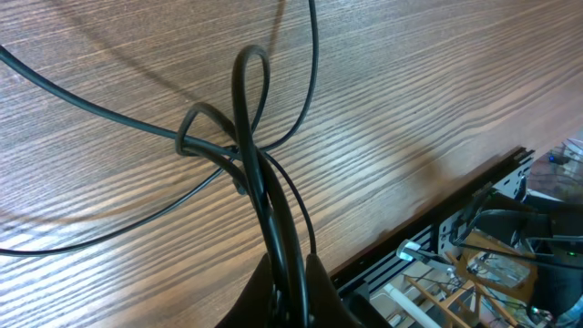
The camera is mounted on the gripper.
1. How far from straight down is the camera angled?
37 degrees
